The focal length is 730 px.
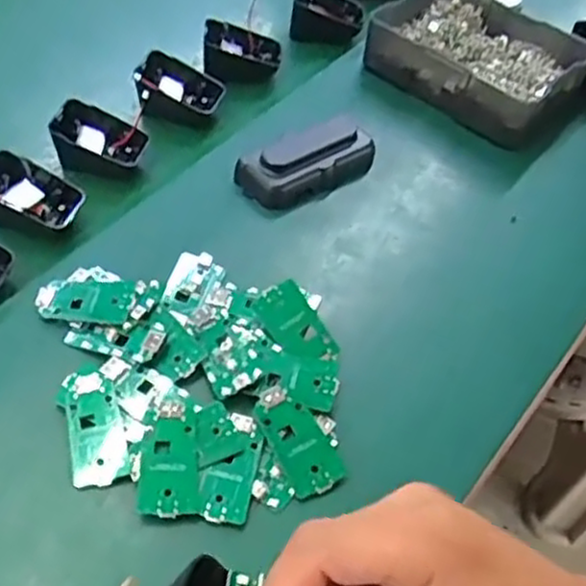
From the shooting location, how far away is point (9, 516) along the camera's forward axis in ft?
1.223

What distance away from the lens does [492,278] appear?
1.780 feet

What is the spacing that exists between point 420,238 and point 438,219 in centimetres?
2.5

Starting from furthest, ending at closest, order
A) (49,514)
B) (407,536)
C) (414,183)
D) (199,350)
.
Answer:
(414,183) > (199,350) > (49,514) > (407,536)

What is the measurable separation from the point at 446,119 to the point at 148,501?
1.359ft

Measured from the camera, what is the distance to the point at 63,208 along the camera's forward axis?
51.5 cm

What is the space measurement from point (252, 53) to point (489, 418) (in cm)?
36.7

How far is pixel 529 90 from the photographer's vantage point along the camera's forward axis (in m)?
0.619

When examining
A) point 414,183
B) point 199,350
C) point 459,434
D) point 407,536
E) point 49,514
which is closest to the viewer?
point 407,536

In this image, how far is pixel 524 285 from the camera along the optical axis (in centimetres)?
54.7

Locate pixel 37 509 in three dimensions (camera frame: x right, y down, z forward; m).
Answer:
(-0.137, 0.117, 0.375)

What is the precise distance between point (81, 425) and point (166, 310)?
9.2cm

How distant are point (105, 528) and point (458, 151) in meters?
0.409

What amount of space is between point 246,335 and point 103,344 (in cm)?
8.8

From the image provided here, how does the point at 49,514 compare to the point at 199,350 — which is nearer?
the point at 49,514

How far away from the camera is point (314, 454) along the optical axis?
1.329 feet

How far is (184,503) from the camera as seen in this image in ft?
1.241

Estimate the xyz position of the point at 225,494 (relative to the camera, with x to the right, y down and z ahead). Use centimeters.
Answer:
(-3.7, 10.9, 38.6)

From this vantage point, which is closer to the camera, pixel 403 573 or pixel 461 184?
pixel 403 573

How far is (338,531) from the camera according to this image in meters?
0.234

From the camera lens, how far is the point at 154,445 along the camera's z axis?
1.284 feet

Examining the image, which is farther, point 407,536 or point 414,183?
point 414,183

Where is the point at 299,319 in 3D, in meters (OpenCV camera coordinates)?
(0.003, 0.017, 0.451)
